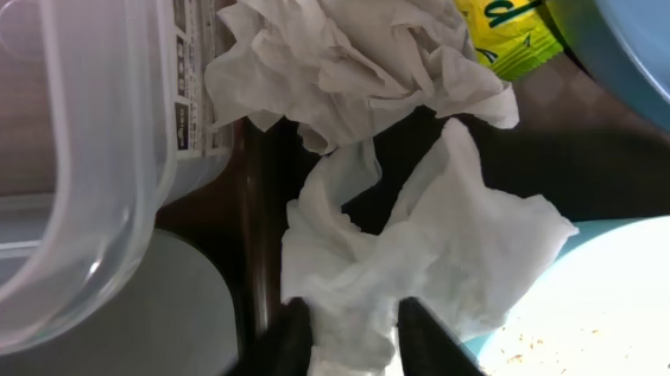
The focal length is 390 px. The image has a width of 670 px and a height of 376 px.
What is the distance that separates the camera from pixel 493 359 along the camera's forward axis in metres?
0.136

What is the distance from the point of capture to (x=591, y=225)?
0.106 meters

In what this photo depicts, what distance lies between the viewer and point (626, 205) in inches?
5.62

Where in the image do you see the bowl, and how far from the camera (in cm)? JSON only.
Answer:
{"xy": [632, 316], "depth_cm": 13.5}

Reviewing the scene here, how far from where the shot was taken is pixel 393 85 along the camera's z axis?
0.333 feet

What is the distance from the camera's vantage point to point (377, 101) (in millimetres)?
107

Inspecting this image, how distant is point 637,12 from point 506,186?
79 millimetres

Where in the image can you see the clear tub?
(63, 145)

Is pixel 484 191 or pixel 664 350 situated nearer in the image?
pixel 484 191

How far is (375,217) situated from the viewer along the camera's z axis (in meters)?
0.140

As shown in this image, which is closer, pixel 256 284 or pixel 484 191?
pixel 484 191

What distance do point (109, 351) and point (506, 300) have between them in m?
0.139

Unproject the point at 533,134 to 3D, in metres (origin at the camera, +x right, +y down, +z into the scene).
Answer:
(0.074, -0.020, 0.139)

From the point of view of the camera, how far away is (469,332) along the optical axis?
0.091 meters

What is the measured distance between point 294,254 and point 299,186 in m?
0.030

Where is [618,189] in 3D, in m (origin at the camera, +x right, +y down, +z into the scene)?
(0.108, 0.001, 0.142)

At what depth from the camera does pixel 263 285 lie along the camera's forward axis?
0.446 ft

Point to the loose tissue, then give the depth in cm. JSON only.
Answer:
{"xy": [424, 246], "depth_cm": 9.3}

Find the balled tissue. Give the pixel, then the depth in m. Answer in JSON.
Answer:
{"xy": [347, 50], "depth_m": 0.098}

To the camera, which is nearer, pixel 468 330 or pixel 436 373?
pixel 436 373

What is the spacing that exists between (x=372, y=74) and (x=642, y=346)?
0.461 ft
